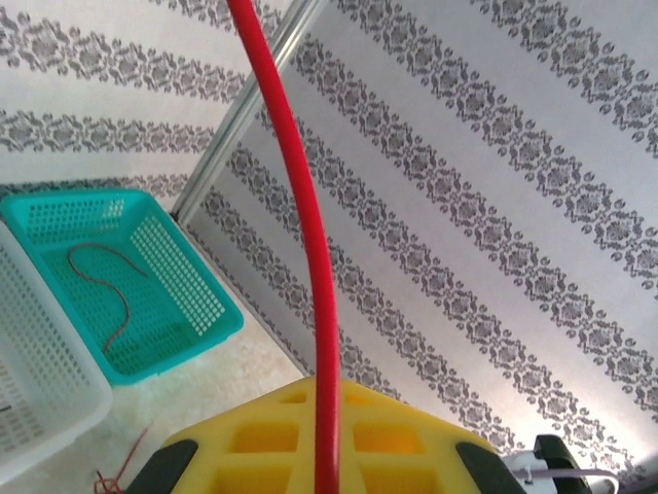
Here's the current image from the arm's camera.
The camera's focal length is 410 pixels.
what is distance of the point at (611,350) to the camera
Answer in mm. Answer: 653
I'd like the distance from the camera to the point at (82,202). Answer in mm. Answer: 699
ok so the point at (471,418) and the point at (75,55), which one is further away from the camera in this shot Answer: point at (471,418)
Is the point at (534,414) less than 1000 millimeters out from the lens? Answer: yes
The point at (471,418) and the point at (108,85): distance in mm? Answer: 867
How far is the point at (82,202) to the point at (611,350) in mm? Answer: 925
In three-dimensional space, how far apart are the point at (624,142) and the point at (75,55) in mm? Answer: 784
